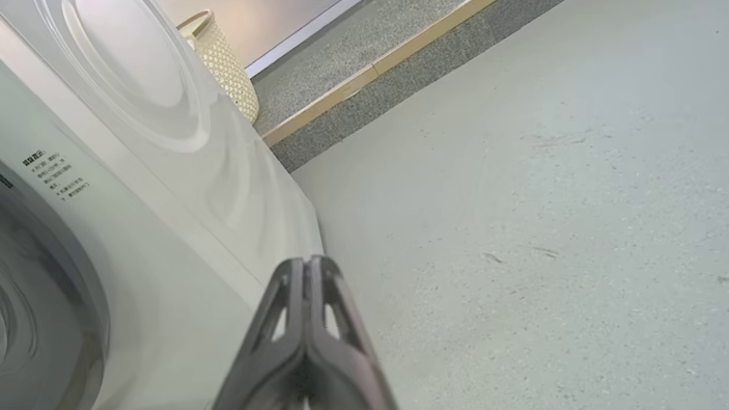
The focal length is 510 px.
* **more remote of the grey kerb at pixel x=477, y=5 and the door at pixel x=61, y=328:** the grey kerb
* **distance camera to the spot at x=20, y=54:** 371 mm
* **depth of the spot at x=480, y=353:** 640 mm
